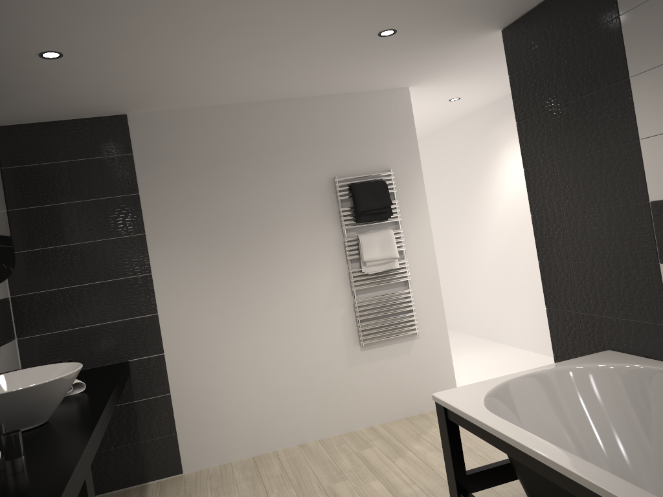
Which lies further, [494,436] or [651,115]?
[651,115]

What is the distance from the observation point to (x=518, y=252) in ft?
18.7

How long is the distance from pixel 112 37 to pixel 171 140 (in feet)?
4.76

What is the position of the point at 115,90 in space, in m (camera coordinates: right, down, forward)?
(-1.29, -0.83, 3.42)

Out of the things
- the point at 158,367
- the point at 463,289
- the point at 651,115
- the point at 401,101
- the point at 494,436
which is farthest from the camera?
the point at 463,289

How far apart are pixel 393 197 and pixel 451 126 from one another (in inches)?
101

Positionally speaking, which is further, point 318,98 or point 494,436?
point 318,98

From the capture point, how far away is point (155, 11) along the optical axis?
7.93 ft

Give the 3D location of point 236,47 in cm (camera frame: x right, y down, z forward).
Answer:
(-50, -96, 301)

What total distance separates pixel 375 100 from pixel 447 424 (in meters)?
2.65

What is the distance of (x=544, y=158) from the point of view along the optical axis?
3.21m

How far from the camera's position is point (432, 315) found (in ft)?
14.7

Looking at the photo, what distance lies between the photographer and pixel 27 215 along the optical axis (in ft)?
12.4

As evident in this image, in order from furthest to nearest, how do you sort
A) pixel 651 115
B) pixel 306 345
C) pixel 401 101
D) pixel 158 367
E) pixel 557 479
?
pixel 401 101 > pixel 306 345 > pixel 158 367 > pixel 651 115 > pixel 557 479

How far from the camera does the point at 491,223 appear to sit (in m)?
6.13

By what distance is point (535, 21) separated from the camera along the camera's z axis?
3.11 meters

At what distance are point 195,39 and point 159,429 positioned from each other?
2.61 metres

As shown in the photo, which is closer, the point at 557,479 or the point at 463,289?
the point at 557,479

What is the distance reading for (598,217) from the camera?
2.88 meters

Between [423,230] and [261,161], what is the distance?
4.50 feet

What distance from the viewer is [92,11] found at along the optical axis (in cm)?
233

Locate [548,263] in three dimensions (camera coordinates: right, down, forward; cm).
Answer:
(126, 20, 332)

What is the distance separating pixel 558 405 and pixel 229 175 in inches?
103
